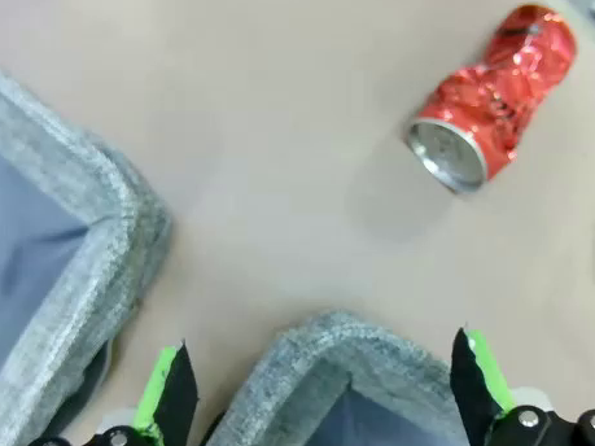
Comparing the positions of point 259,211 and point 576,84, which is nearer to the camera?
point 259,211

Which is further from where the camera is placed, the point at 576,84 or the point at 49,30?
the point at 576,84

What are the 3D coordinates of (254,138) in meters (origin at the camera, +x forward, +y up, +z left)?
(0.258, 0.047, 0.024)

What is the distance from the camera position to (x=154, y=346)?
0.236 meters

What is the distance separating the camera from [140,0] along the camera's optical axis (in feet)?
0.857

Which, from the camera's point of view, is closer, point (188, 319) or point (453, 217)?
point (188, 319)

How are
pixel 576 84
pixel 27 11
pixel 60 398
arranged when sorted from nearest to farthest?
pixel 60 398
pixel 27 11
pixel 576 84

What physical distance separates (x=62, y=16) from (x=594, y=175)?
365mm

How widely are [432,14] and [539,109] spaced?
95mm

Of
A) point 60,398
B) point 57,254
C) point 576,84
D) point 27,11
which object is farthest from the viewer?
point 576,84

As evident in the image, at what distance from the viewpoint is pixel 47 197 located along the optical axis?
23.3 centimetres

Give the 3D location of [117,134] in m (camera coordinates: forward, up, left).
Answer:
(0.249, 0.049, 0.100)

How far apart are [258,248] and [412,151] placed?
0.342 feet

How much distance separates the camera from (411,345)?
7.23 inches

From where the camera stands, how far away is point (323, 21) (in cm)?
27.2

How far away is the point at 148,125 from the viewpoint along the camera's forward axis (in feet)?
0.826

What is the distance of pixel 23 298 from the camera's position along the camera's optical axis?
0.225 meters

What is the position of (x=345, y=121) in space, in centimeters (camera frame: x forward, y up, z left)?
(26.5, 5.8, -2.7)

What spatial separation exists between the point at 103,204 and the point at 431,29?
0.731 feet

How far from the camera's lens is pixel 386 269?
0.256 m

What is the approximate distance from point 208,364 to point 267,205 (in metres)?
0.090

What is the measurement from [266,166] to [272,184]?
11 mm

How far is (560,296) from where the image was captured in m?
0.267
